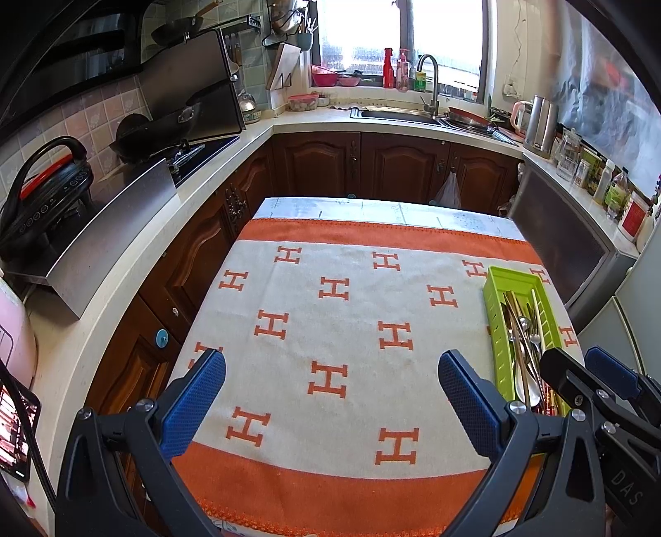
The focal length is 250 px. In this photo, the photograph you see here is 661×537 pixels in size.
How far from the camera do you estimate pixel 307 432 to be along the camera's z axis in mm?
251

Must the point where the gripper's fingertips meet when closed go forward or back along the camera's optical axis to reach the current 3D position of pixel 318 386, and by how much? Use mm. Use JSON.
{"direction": "forward", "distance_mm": 161}

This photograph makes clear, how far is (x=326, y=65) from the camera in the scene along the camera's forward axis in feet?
3.722

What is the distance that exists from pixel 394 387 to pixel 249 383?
181mm

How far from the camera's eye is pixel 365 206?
1.877ft

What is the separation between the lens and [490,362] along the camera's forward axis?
293 millimetres

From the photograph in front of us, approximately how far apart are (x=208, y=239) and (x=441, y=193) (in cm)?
92.2

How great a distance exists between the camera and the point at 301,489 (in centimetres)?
20.2

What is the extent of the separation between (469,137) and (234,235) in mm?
956

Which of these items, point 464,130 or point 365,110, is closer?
point 464,130

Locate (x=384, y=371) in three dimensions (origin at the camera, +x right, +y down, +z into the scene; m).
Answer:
(0.070, 0.116, 0.301)

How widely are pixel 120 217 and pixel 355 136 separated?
850 mm

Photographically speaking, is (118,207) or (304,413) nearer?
(304,413)

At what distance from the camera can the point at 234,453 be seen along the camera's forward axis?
0.228 metres

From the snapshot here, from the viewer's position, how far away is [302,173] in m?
1.010

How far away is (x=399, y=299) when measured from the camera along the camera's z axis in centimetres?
37.9

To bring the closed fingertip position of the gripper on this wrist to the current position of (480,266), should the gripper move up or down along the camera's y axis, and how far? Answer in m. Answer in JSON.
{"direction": "up", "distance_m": 0.060}

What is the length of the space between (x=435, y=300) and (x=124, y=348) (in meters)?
0.519

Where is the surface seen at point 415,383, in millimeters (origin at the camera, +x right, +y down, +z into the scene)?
(108, 130, 287)

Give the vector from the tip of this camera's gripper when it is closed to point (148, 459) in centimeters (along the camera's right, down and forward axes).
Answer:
(-4.8, 1.3, -8.9)

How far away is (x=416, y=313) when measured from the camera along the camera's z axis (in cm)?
36.0

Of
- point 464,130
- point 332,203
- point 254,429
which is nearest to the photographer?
point 254,429

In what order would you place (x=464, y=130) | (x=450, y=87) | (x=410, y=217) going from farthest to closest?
(x=450, y=87), (x=464, y=130), (x=410, y=217)

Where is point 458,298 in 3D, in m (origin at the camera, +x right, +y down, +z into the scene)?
(0.210, 0.031, 0.374)

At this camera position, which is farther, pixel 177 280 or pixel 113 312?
pixel 177 280

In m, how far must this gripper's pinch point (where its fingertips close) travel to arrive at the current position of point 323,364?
0.195

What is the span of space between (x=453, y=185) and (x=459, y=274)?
28.22 inches
